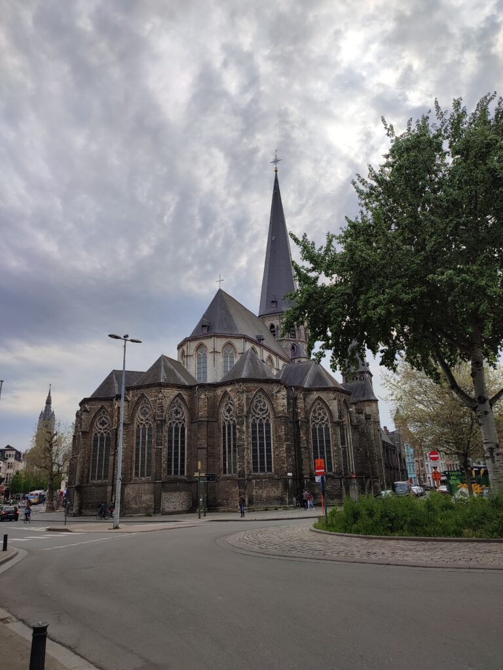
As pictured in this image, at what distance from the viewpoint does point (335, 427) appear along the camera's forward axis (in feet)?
132

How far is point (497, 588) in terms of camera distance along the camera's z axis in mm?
7102

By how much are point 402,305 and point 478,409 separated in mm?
4570

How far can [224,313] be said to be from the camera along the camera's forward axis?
153 ft

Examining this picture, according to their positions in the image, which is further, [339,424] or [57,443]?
[57,443]

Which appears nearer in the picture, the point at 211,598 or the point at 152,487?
the point at 211,598

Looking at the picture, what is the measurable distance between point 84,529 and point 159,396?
1376 centimetres

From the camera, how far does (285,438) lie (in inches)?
1444

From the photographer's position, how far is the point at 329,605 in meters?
6.45

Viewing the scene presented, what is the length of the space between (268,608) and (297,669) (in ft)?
7.08

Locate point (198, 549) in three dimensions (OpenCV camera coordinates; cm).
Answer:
(-152, 614, 1321)

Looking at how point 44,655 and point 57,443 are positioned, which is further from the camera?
point 57,443

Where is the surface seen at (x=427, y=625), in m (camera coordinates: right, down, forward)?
(2.07, 3.42, 5.45)

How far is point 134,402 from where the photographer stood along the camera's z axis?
38.6 meters

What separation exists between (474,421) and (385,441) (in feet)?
139

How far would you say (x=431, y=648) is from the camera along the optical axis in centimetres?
477

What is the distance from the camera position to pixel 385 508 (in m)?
14.0

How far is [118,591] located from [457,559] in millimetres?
6597

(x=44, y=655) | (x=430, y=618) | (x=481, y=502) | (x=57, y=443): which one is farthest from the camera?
(x=57, y=443)

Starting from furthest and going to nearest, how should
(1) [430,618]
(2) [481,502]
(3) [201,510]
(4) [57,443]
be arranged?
1. (4) [57,443]
2. (3) [201,510]
3. (2) [481,502]
4. (1) [430,618]

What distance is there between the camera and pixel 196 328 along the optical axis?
46344 millimetres

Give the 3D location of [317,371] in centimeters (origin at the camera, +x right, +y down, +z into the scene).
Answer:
(620, 342, 4359)

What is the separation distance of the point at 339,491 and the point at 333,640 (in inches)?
1401
